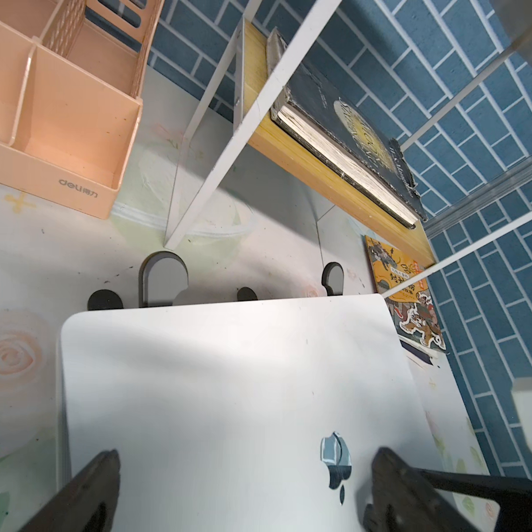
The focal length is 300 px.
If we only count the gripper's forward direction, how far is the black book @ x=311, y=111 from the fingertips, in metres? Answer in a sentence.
For the fingertips to be even with the black book @ x=311, y=111, the arm must advance 0.230m.
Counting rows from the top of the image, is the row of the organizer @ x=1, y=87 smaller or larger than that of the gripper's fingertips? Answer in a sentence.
The row number is smaller for the organizer @ x=1, y=87.
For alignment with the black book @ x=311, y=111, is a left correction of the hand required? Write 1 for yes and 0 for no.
0
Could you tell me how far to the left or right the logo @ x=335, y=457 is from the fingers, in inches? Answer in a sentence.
With respect to the gripper tips, the lateral displacement of the logo @ x=335, y=457 is 2.4in right.
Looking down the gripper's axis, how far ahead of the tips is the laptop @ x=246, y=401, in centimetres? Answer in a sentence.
The axial distance from the jaws to the laptop @ x=246, y=401 is 6.7cm.
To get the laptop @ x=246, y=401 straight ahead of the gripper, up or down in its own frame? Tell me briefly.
Move down.
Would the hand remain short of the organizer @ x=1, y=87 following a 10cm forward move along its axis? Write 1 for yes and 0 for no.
1
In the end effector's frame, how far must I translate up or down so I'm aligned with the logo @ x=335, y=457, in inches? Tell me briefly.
It's 4.1in down in the gripper's frame.
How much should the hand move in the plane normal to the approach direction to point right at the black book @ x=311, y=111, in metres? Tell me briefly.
The gripper should go 0.058m right and 0.096m up.
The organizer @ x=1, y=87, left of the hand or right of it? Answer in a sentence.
For alignment with the organizer @ x=1, y=87, the direction of travel is left.
